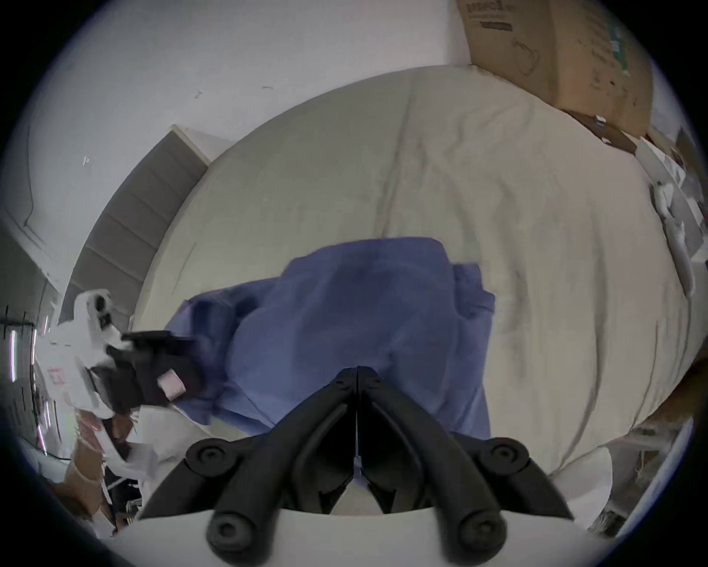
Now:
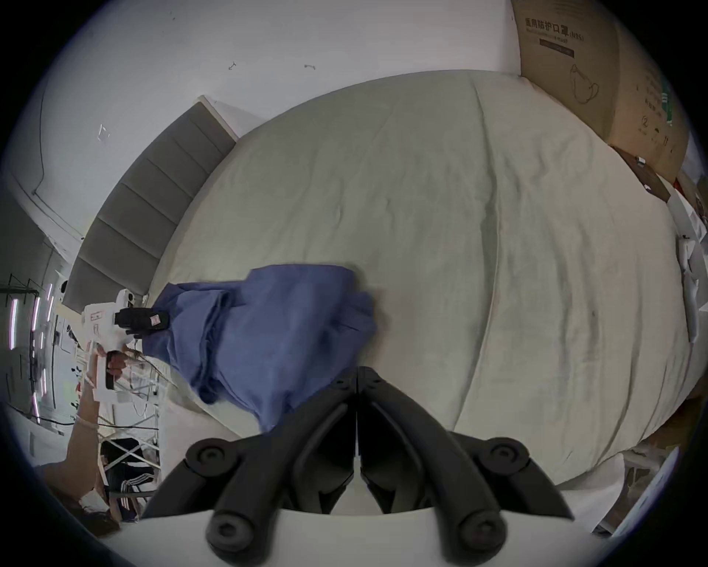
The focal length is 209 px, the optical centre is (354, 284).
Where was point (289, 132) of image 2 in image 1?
[247, 153]
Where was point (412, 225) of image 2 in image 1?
[315, 219]
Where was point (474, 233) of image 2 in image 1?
[368, 214]
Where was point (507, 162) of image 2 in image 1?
[419, 142]
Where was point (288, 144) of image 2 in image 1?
[243, 165]
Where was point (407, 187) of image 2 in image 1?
[319, 186]
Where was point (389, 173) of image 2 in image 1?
[308, 177]
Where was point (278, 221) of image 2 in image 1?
[225, 234]
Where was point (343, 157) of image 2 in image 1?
[278, 171]
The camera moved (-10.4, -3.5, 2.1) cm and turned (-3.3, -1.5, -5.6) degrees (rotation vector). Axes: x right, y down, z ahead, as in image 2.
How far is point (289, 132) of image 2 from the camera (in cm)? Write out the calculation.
Same point in image 1: (247, 153)
Lens distortion: too large to triangulate
Depth by eye ≈ 55.2 cm
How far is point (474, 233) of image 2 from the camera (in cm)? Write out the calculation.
Same point in image 1: (368, 214)
Lens distortion: too large to triangulate
Depth by eye ≈ 20.5 cm
